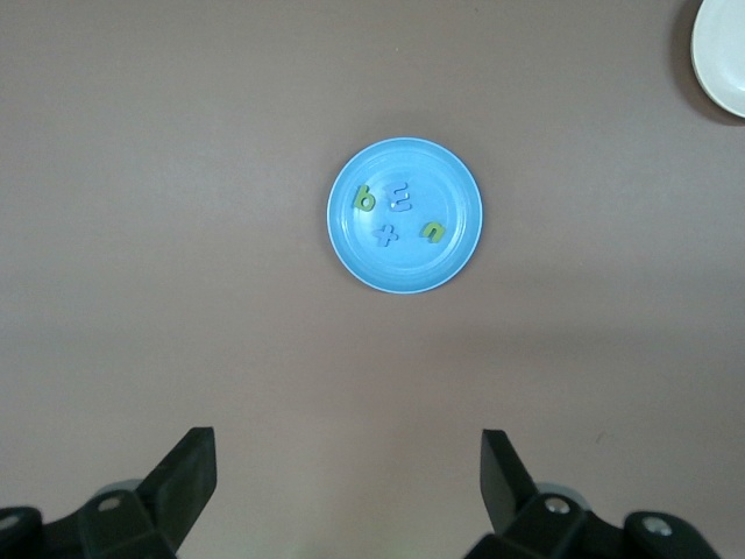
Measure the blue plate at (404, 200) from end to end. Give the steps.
Physical size: about 20.0 cm
Edge pixels: (404, 138), (404, 292)
Apparent size = 292 - 138 = 154 px
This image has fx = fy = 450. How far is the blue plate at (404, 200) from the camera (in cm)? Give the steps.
Distance from the camera = focal length * physical size / apparent size = 450 * 20.0 / 154 = 58.4 cm
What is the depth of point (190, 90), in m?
0.593
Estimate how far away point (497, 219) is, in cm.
60.3
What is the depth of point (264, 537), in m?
0.684
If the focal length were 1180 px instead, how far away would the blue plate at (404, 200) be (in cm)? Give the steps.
Distance from the camera = focal length * physical size / apparent size = 1180 * 20.0 / 154 = 153.2 cm
